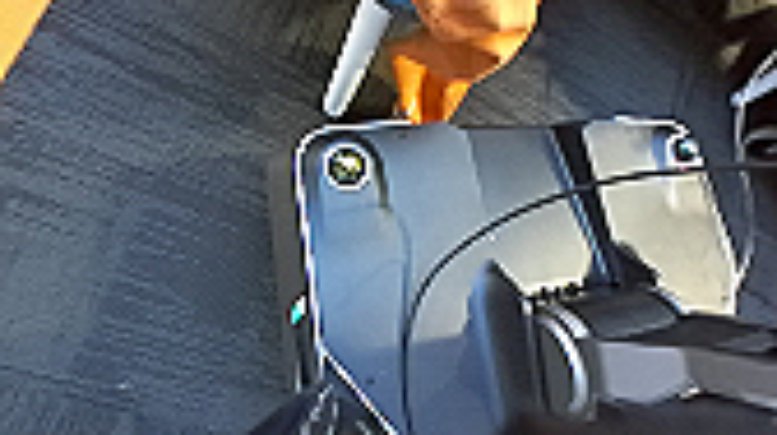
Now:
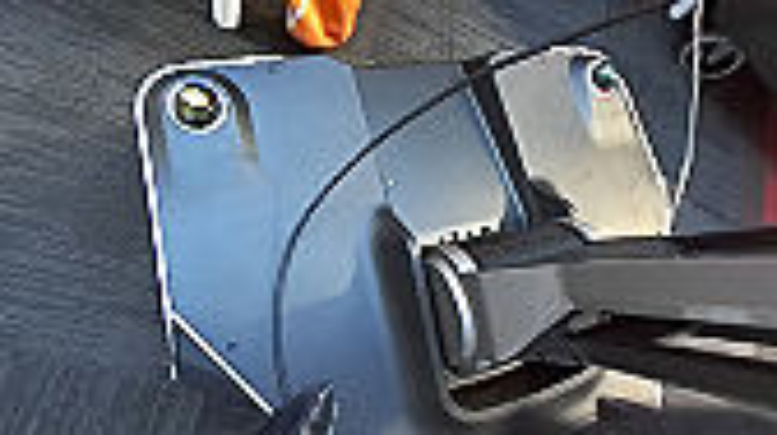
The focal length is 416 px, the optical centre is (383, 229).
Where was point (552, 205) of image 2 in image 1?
[635, 270]
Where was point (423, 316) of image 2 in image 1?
[530, 368]
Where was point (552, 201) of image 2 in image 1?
[635, 266]
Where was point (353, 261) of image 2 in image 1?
[465, 309]
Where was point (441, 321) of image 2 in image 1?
[547, 372]
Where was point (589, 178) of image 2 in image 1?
[666, 244]
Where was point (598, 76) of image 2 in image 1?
[680, 150]
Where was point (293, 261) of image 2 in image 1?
[420, 308]
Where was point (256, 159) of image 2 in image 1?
[391, 215]
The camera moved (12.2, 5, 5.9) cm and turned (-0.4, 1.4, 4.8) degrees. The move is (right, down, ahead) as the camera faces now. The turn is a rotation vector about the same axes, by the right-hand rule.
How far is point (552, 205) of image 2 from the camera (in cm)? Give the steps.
Same point in image 1: (635, 270)
Lens distortion: small
Corrected for the turn = (635, 270) rotated by (0.4, -1.4, -4.8) degrees = (624, 246)
Parallax in x = 624 - 552 = 72 px
Pixels from centre = 624 - 383 = 241 px
Depth = (focal length * move right - pixels from centre * move ahead) / parallax = (416 * 12.2 - 241 * 5.9) / 72 = (5075.2 - 1421.9) / 72 = 3653.3 / 72 = 50.7 cm
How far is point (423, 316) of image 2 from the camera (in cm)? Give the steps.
Same point in image 1: (530, 368)
Lens distortion: small
Corrected for the turn = (530, 368) rotated by (0.4, -1.4, -4.8) degrees = (529, 351)
Parallax in x = 529 - 423 = 106 px
Pixels from centre = 529 - 383 = 146 px
Depth = (focal length * move right - pixels from centre * move ahead) / parallax = (416 * 12.2 - 146 * 5.9) / 106 = (5075.2 - 861.4) / 106 = 4213.8 / 106 = 39.8 cm
